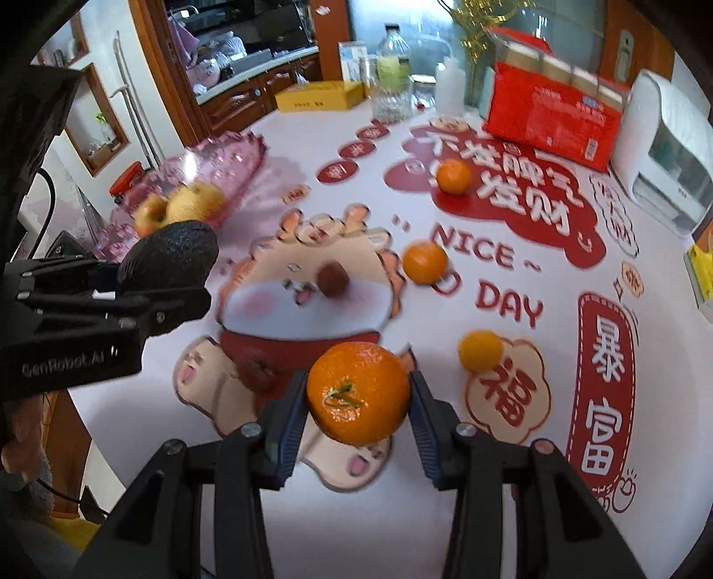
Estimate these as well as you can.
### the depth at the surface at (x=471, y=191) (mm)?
299 mm

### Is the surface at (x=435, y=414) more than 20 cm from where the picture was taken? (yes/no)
no

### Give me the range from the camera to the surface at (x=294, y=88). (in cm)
47.6 cm

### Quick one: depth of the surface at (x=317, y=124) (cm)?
43.4 cm

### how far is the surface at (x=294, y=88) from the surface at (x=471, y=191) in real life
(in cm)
50.2 cm

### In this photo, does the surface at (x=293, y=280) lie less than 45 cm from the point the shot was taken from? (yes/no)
yes

